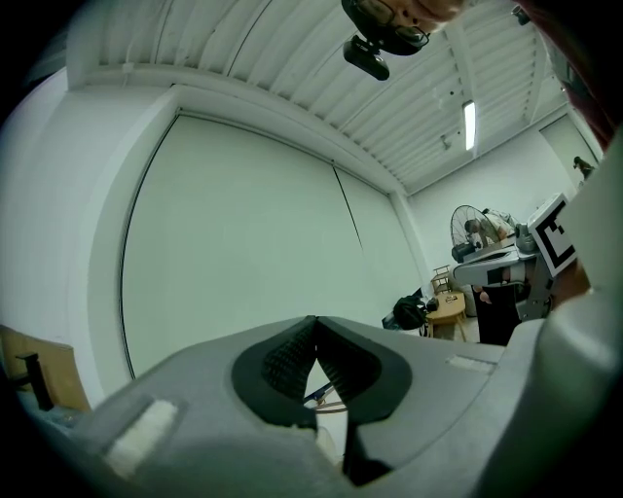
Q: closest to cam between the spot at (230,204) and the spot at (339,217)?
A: The spot at (230,204)
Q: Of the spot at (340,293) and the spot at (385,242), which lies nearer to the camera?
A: The spot at (340,293)
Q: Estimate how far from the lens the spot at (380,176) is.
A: 218.7 centimeters
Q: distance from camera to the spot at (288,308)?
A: 77.1 centimeters
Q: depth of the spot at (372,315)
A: 118.5 centimeters
